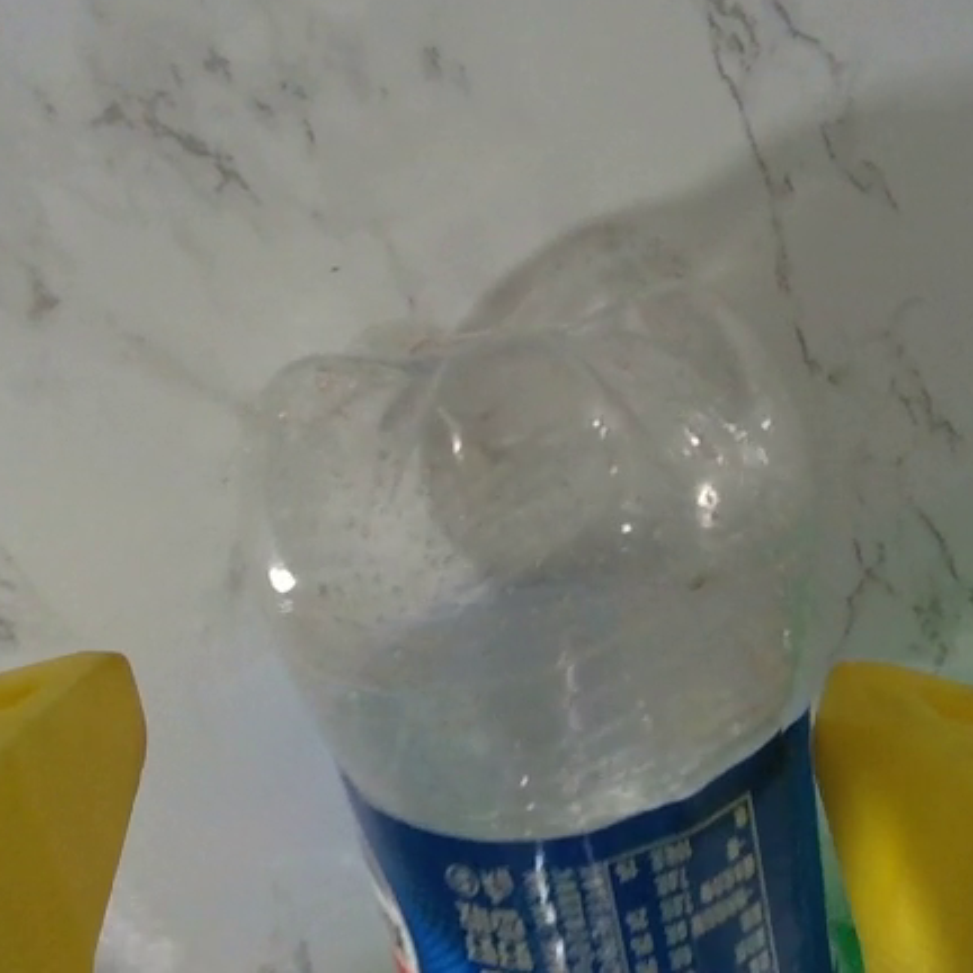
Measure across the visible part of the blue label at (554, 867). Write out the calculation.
Real span ≈ 4.8 cm
Endpoints: (377, 883), (817, 844)
Span in pixels = √((817 - 377)² + (883 - 844)²) = 442 px
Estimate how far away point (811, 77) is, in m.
0.14
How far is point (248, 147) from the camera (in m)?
0.12
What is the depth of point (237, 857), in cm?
13.4
